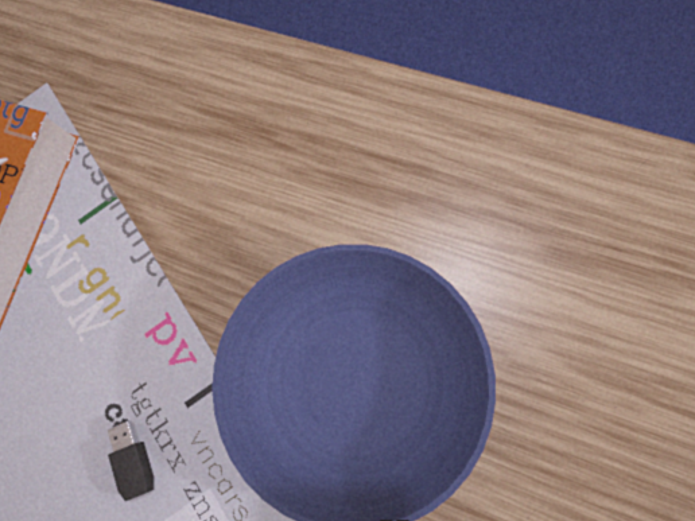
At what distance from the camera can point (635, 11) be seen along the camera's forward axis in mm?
1097

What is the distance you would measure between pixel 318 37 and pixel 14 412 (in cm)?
108.2

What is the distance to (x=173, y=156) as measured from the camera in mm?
296

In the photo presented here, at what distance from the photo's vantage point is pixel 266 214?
282 mm

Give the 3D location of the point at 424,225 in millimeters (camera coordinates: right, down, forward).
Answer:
(41, -18, 270)

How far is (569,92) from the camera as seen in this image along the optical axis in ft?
3.525

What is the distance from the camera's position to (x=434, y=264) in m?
0.265

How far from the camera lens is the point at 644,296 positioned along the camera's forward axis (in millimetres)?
250

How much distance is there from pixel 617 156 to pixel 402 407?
16.9cm

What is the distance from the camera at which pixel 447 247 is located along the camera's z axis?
0.873 ft

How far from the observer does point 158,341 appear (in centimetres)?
27.1

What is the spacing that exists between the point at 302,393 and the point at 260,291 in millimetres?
57

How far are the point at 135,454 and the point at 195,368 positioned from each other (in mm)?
51

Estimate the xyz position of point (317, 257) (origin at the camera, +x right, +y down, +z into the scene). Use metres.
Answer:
(-0.015, -0.001, 0.243)

